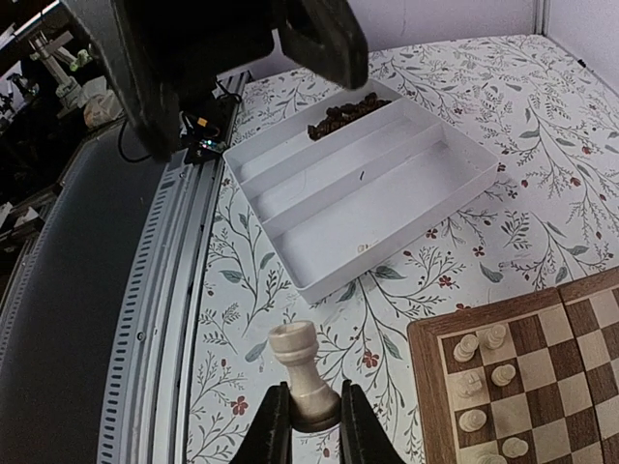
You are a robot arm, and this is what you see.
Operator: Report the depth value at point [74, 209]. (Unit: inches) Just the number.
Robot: 22.9
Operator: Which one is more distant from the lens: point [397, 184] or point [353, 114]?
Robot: point [353, 114]
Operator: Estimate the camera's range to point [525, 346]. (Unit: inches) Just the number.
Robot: 8.6
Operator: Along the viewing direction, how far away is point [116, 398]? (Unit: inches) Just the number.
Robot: 12.1
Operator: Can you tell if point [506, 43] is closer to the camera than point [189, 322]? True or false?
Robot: false
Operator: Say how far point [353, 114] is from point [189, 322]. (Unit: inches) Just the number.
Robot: 14.0
